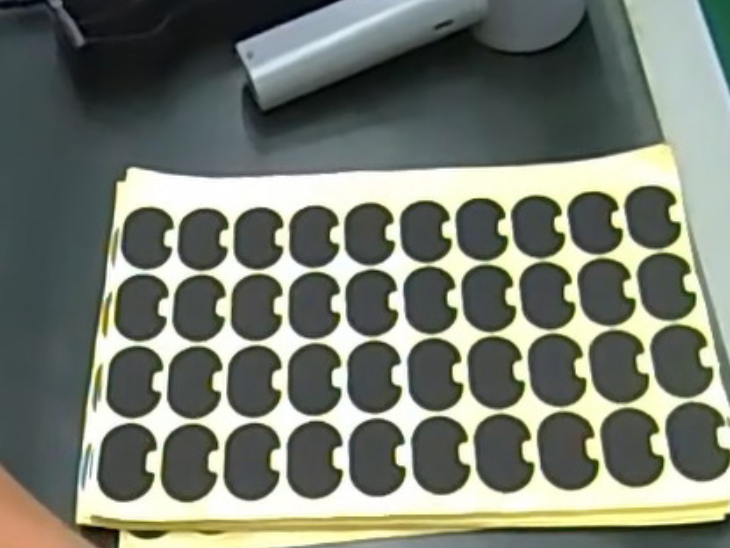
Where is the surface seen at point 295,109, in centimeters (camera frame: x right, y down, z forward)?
(-3.0, -7.1, 47.8)

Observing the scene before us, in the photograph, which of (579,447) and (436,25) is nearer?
(579,447)

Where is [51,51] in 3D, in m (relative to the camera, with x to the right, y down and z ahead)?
(-0.149, -0.105, 0.520)

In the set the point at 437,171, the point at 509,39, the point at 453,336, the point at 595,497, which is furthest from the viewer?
the point at 509,39

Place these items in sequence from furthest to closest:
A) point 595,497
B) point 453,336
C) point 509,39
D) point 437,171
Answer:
point 509,39, point 437,171, point 453,336, point 595,497

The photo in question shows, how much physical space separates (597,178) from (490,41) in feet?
0.330

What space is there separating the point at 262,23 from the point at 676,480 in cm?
27.1

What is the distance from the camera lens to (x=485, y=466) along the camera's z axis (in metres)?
0.368

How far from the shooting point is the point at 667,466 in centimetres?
36.0

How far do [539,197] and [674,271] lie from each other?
0.060 meters

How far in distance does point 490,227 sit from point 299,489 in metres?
0.132

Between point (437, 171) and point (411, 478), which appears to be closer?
point (411, 478)

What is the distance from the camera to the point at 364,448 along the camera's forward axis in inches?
14.68

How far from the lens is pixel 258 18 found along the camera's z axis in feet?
1.623

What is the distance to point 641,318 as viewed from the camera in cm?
39.5

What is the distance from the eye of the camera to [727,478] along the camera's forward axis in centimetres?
35.5

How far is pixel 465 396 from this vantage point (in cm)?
38.2

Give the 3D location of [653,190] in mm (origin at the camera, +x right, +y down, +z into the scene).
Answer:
(113, -32, 426)

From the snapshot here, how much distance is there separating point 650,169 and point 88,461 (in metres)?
0.243

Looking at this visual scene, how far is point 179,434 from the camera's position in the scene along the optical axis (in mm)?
379

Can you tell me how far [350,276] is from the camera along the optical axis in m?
0.417

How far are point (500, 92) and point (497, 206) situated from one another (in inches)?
3.21

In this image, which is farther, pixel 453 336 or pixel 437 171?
pixel 437 171
